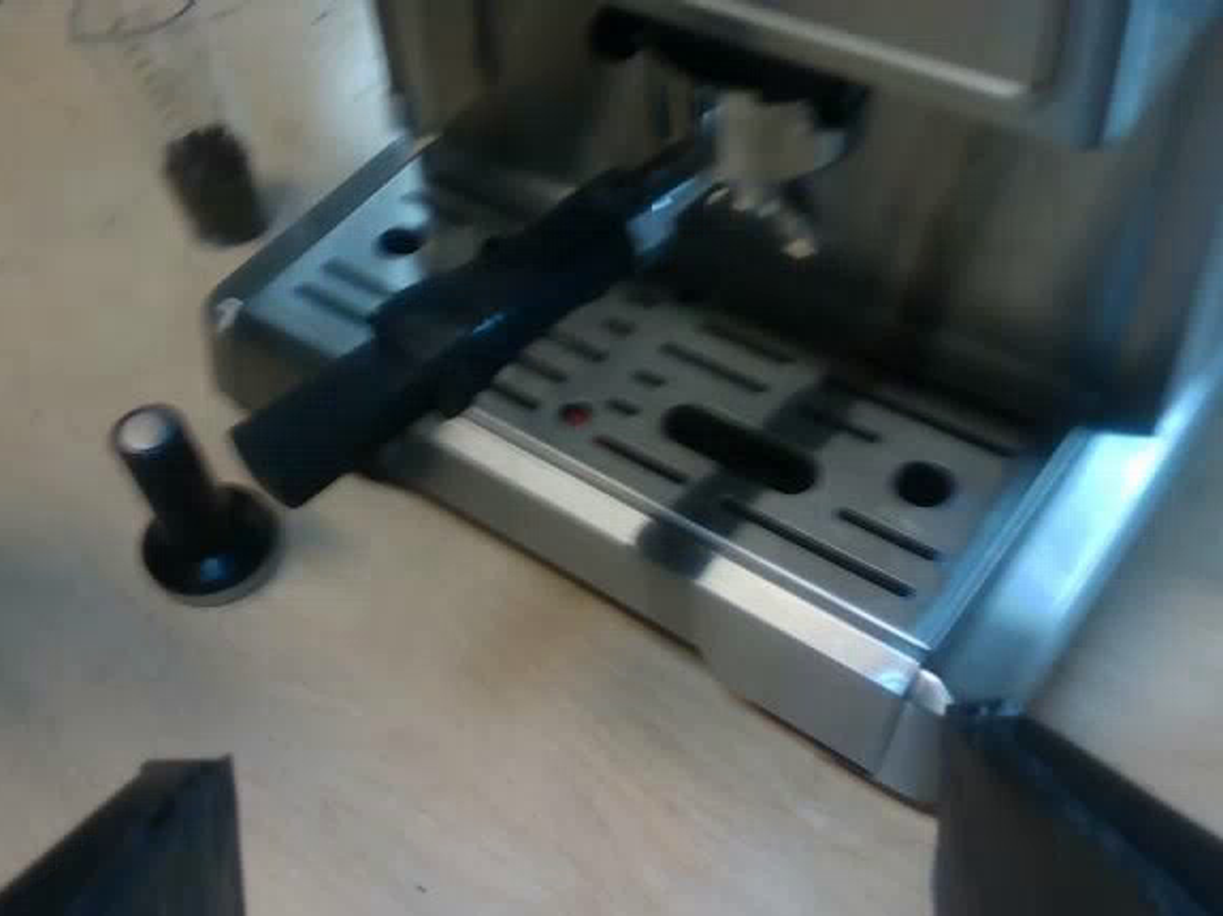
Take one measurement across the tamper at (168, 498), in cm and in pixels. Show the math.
Actual span: about 7.2 cm
Edge pixels: (110, 439), (252, 584)
Span in pixels = sqrt((252 - 110)^2 + (584 - 439)^2) = 203 px
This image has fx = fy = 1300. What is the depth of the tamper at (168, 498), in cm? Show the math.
Depth = focal length * actual span / span in pixels = 1300 * 7.2 / 203 = 46.1 cm
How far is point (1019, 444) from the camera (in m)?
0.410
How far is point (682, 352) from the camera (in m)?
0.450
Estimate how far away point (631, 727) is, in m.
0.427
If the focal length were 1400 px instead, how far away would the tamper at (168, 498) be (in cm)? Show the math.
Depth = focal length * actual span / span in pixels = 1400 * 7.2 / 203 = 49.7 cm
